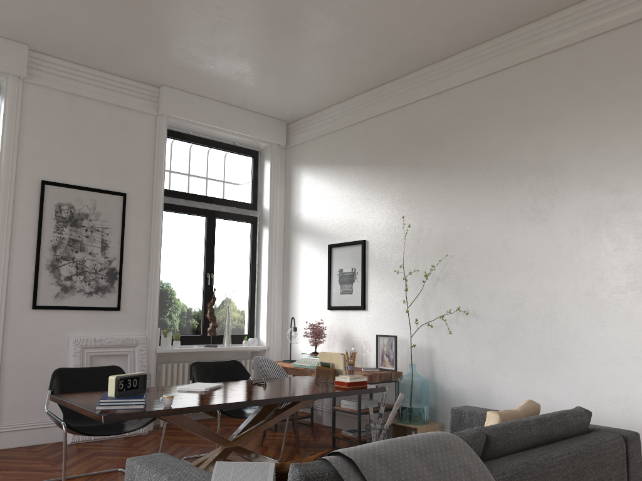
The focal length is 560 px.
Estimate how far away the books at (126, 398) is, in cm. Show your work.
Endpoints: (101, 397), (145, 398)
True size ≈ 26.7 cm
Size in pixels = √((145 - 101)² + (398 - 397)²) = 44 px
Distance from the camera = focal length · true size / size in pixels = 560 · 26.7 / 44 = 339.8 cm
